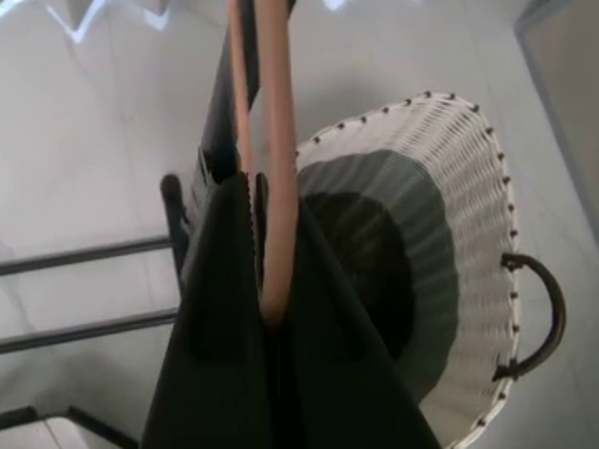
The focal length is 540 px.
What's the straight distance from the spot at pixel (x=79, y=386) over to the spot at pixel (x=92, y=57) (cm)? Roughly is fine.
Straight line: 66 cm.
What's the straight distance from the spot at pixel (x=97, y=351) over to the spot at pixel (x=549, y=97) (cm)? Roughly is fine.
Straight line: 110 cm.
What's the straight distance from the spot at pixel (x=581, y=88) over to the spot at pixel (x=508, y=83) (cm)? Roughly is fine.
Straight line: 14 cm.
